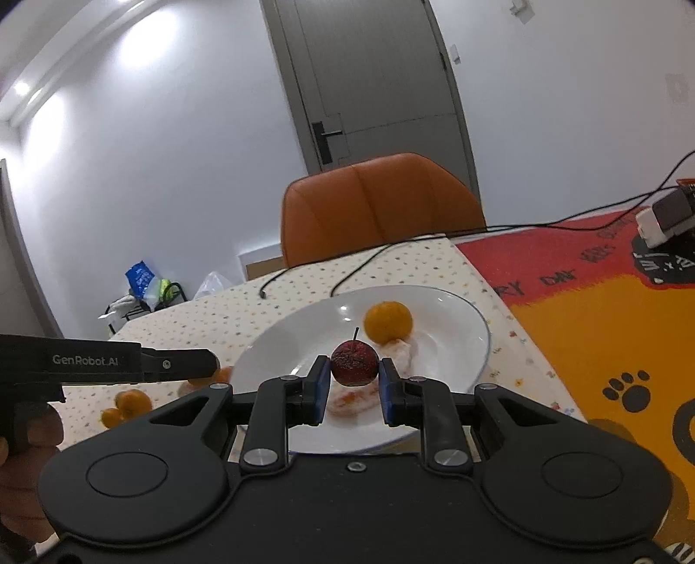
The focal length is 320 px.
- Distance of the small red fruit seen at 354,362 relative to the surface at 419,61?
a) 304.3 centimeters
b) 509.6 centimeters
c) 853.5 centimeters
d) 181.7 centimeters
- d
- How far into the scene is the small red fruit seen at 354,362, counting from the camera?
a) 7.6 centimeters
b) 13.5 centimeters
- b
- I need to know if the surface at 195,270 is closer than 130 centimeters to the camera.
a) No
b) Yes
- a
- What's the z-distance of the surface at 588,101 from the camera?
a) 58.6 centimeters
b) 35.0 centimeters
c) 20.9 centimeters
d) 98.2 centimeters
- a
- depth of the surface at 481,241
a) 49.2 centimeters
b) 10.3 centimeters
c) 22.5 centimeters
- a
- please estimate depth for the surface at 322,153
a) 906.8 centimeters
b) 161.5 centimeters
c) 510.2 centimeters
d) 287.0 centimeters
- b
